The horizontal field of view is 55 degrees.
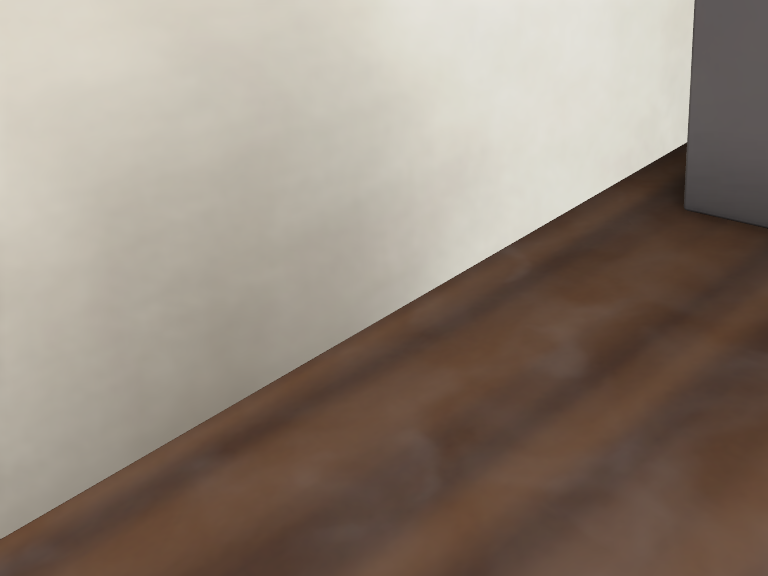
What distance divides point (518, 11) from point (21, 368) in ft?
2.59

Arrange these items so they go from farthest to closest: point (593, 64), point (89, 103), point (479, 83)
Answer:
1. point (593, 64)
2. point (479, 83)
3. point (89, 103)

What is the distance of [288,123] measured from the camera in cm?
84.6

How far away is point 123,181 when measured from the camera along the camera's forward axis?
2.430ft

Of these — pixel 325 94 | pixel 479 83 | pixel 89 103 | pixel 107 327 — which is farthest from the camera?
pixel 479 83

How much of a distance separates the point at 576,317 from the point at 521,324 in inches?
0.89

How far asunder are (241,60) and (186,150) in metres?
0.11

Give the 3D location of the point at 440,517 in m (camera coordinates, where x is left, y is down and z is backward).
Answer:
(-0.017, 0.068, -0.218)

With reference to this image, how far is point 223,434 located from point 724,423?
0.17 meters

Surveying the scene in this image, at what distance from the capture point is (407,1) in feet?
2.98

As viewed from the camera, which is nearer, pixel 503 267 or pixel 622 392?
pixel 622 392

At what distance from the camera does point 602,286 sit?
0.32m

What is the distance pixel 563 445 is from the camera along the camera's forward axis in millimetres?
236

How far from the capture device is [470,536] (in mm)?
210

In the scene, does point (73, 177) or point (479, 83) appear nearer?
point (73, 177)

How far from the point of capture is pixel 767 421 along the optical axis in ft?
0.76

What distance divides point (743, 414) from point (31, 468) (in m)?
0.73

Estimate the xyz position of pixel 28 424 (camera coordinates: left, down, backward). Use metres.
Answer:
(0.364, 0.140, -0.749)

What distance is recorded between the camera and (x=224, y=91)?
2.571 feet

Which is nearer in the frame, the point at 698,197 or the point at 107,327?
the point at 698,197

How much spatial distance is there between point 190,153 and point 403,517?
0.63m

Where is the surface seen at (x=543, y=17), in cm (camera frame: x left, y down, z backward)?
(-23.4, -39.8, -107.5)

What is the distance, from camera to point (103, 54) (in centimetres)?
69.3
